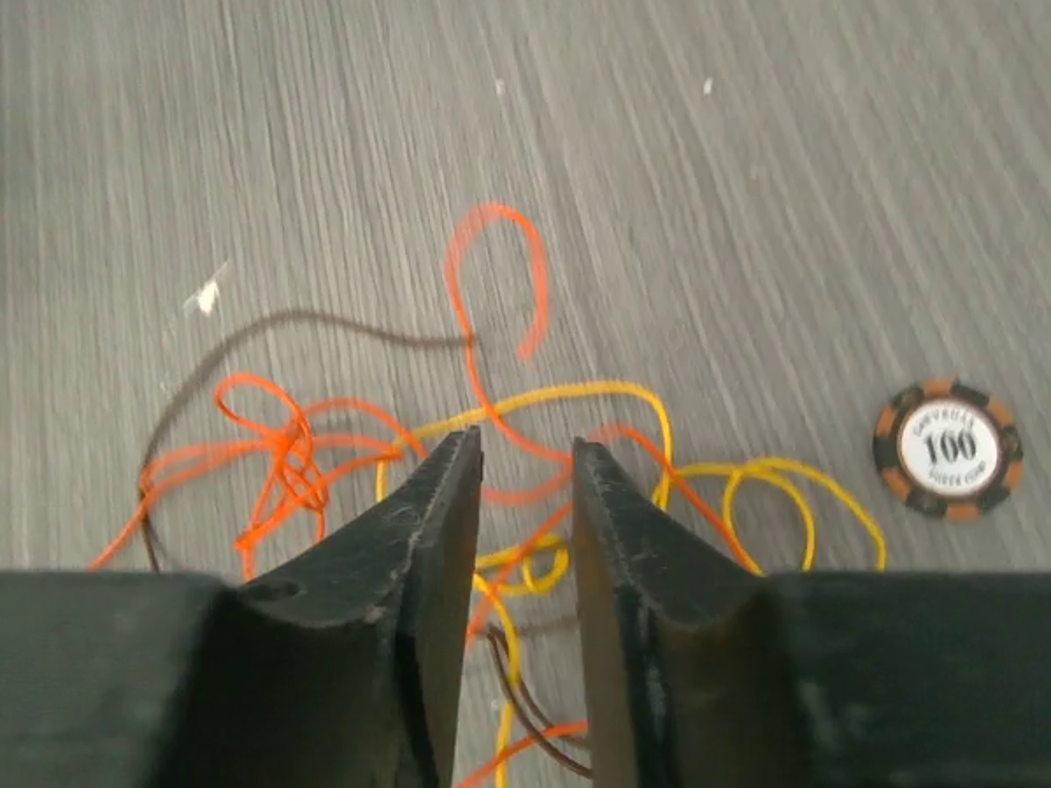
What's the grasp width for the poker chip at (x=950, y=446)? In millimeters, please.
40 mm.
